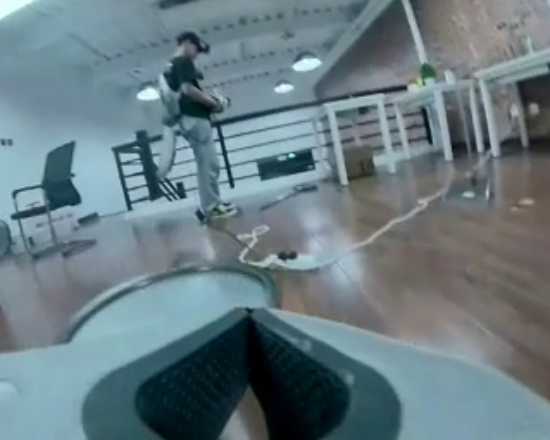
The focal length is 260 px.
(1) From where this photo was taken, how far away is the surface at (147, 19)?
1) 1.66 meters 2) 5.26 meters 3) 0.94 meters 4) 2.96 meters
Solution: 4
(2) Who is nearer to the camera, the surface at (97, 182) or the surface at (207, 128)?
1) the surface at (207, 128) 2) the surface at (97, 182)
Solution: 1
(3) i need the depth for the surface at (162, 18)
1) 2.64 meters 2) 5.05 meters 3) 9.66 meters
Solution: 1
